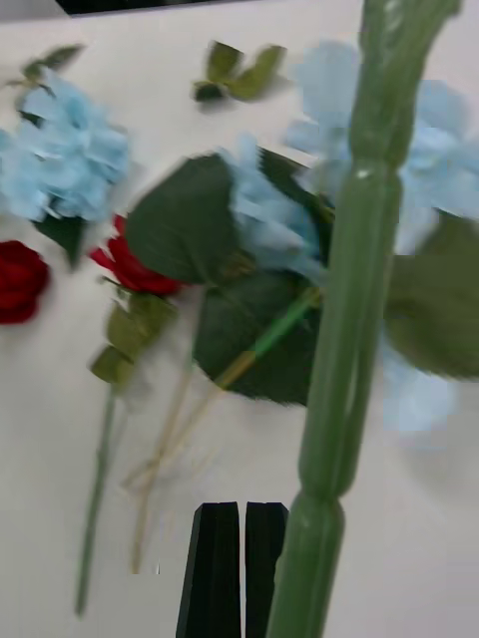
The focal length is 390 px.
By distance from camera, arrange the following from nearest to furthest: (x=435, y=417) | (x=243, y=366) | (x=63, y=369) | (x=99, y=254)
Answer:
(x=435, y=417) < (x=243, y=366) < (x=99, y=254) < (x=63, y=369)

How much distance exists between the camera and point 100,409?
33.7cm

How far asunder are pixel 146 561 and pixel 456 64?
0.42m

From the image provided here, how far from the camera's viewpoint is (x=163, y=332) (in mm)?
330

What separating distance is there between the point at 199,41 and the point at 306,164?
0.25m

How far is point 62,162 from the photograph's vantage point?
1.226 ft

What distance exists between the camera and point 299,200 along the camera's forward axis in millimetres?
221

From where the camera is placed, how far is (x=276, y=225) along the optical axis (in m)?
0.23

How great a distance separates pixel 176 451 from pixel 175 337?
0.295ft

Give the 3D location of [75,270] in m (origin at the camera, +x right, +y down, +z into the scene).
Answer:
(-0.167, -0.053, 0.412)

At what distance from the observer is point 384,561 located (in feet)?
0.69

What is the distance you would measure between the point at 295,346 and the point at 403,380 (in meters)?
0.07

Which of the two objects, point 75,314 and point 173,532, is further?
point 75,314

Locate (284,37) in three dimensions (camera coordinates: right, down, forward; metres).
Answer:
(0.049, -0.277, 0.379)

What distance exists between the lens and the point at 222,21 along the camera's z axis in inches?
17.11

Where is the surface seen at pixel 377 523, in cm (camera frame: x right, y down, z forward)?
(8.1, 11.5, 21.8)

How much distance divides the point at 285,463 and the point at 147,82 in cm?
45.3

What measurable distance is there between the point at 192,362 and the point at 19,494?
207mm

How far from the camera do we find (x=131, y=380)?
0.33 metres

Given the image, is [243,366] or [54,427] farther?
[54,427]

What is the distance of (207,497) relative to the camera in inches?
10.57

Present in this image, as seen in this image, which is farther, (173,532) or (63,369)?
(63,369)

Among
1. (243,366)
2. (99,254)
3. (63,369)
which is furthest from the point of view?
(63,369)
